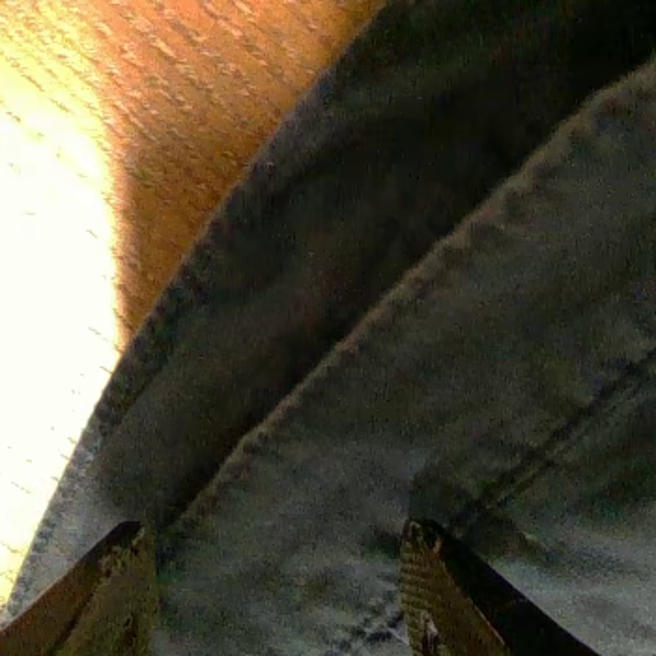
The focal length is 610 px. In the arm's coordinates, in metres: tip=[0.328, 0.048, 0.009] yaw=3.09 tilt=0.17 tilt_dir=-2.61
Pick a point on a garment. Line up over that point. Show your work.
Garment: pixel (509, 328)
Spot straight below the gripper: (263, 496)
Error right in the image ≈ 0.042 m
Error up in the image ≈ 0.030 m
Image right, in the arm's axes = (cos(yaw), sin(yaw)) = (cos(3.09), sin(3.09)) = (-0.999, 0.052)
Image up, in the arm's axes = (-sin(yaw), cos(yaw)) = (-0.052, -0.999)
Move = error right × image right + error up × image up = 0.042 × (-0.999, 0.052) + 0.030 × (-0.052, -0.999) = (-0.044, -0.028) m
Goal = tip + move = (0.328, 0.048) + (-0.044, -0.028) = (0.284, 0.020) m
Distance to move = √((-0.044)² + (-0.028)²) = 0.052 m
Lined up before the move (within 0.02 m)? 0.052 ≥ 0.02, so no
